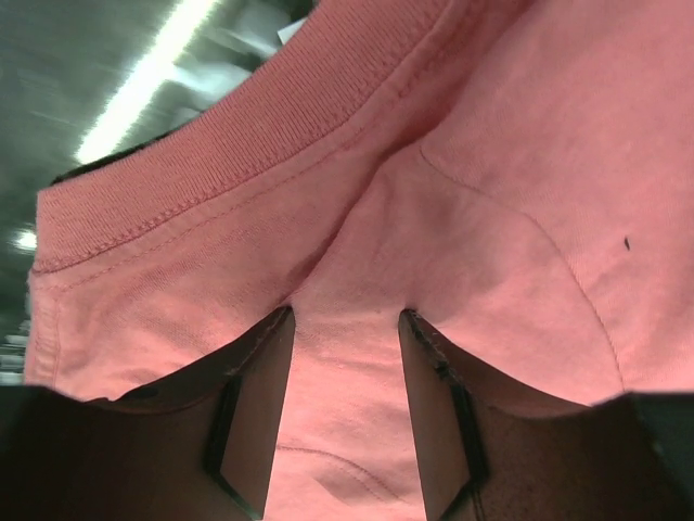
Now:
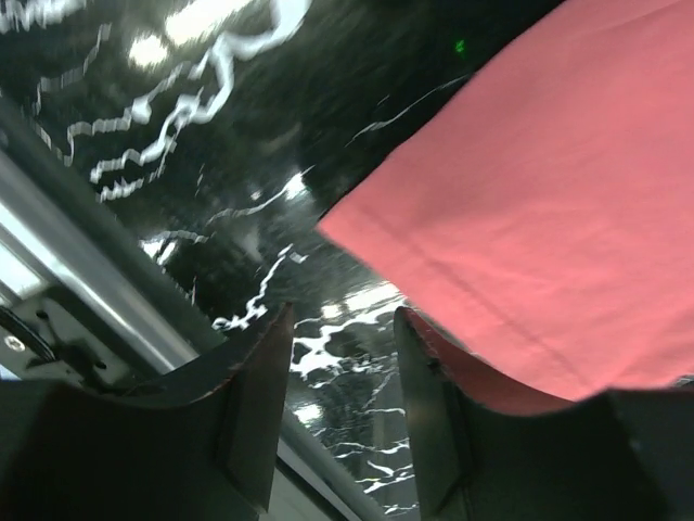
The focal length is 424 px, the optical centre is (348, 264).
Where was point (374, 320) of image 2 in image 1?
out of view
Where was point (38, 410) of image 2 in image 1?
on the gripper
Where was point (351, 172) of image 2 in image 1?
out of view
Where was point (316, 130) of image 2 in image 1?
out of view
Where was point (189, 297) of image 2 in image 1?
out of view
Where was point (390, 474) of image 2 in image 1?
out of view
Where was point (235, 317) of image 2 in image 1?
out of view
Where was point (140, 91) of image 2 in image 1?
out of view
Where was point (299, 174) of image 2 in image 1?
out of view
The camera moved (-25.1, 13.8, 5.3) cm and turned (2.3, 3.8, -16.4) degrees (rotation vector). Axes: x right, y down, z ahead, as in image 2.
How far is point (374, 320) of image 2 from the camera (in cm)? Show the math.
Match in image 1: out of view, so can't triangulate
Estimated depth ≈ 21.3 cm
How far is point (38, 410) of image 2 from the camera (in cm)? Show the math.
Match in image 1: it moves with the camera, so can't triangulate
Estimated depth ≈ 3.4 cm
